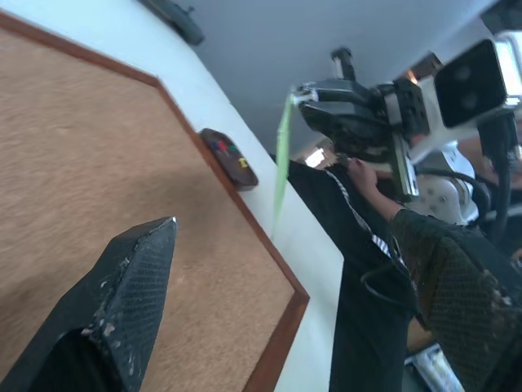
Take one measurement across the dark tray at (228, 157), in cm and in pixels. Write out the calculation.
Actual size ~ 9.6 cm
Edge pixels: (209, 128), (251, 189)
Size in the image = sqrt((251 - 209)**2 + (189 - 128)**2) = 74 px
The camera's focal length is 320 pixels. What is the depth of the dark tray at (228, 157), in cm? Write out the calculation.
Depth = focal length * actual size / size in the image = 320 * 9.6 / 74 = 41.5 cm
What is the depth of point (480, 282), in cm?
6.3
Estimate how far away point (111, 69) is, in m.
0.29
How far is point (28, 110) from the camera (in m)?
0.18
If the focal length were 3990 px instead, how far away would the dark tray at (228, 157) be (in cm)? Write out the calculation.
Depth = focal length * actual size / size in the image = 3990 * 9.6 / 74 = 517.6 cm
